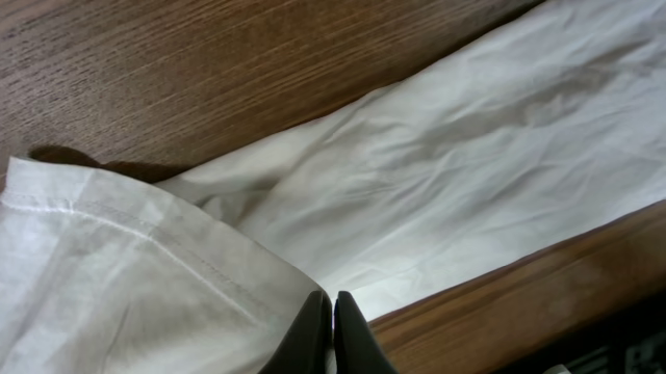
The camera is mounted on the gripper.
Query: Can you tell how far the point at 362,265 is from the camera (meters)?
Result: 0.198 meters
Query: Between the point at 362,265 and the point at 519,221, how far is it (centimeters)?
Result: 10.9 centimeters
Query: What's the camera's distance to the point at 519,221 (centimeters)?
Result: 21.8 centimeters
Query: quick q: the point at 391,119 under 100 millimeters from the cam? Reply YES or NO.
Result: NO
